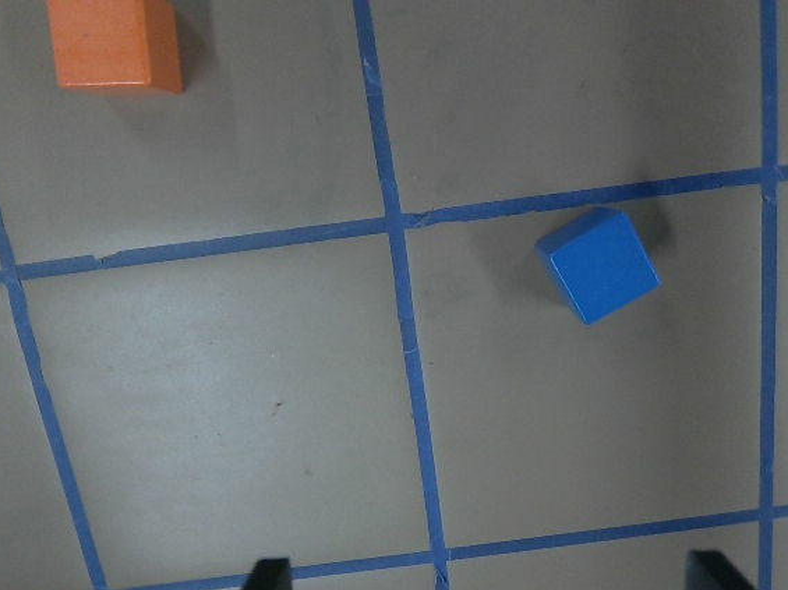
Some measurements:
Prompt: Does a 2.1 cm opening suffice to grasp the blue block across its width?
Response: No

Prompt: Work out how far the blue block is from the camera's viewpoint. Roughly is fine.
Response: 37 cm

